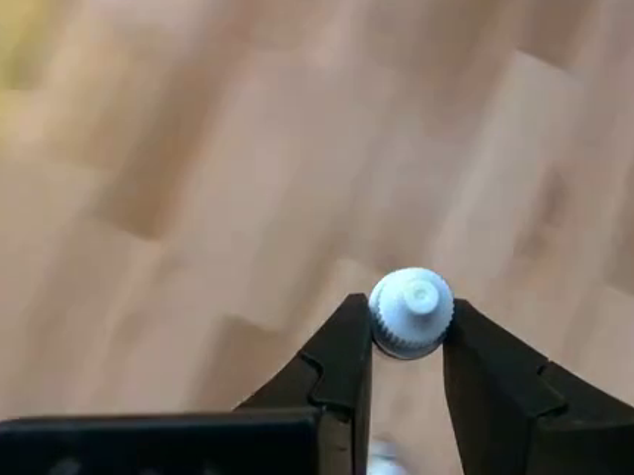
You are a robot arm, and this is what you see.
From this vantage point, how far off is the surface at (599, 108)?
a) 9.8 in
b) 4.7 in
a
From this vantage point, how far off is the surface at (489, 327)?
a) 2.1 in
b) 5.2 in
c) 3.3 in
c
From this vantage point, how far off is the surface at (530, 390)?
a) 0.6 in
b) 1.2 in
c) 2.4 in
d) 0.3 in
c
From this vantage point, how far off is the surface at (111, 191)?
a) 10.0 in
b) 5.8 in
a
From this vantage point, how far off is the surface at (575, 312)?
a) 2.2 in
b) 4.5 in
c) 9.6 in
c
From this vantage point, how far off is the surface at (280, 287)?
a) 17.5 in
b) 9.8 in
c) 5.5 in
b
